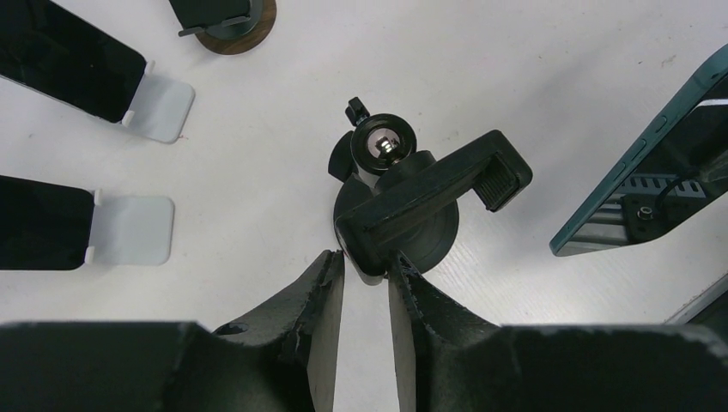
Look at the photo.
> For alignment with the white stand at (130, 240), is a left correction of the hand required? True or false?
true
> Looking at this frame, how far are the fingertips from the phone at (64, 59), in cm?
31.8 centimetres
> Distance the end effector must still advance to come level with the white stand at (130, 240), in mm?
127 millimetres
